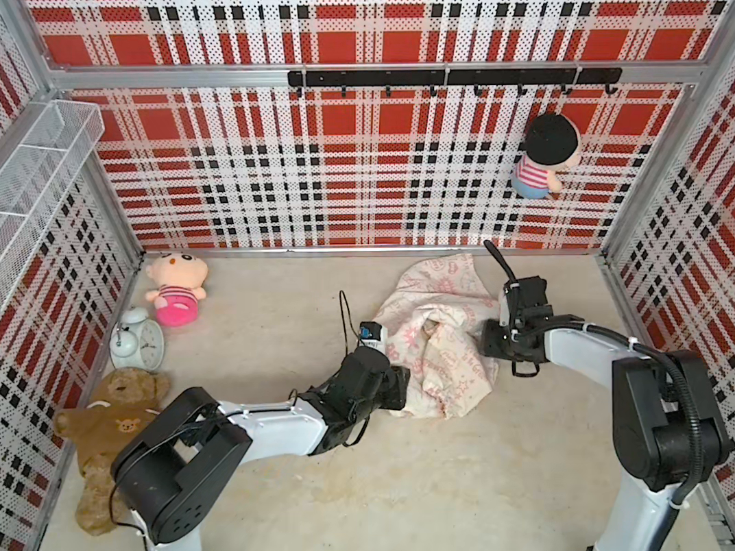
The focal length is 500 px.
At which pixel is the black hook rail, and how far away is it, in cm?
(476, 78), 89.0 cm
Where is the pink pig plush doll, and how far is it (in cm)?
(181, 277), 111.1 cm
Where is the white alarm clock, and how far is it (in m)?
(138, 340), 0.945 m
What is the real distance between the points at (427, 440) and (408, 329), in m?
0.213
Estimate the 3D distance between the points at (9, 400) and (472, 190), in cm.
100.1
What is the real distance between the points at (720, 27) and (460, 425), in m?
0.832
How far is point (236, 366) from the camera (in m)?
1.019
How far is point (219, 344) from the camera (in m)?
1.068
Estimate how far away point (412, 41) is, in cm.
88.2
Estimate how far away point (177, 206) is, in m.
1.174
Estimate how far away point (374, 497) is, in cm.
85.9
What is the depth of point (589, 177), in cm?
112.0
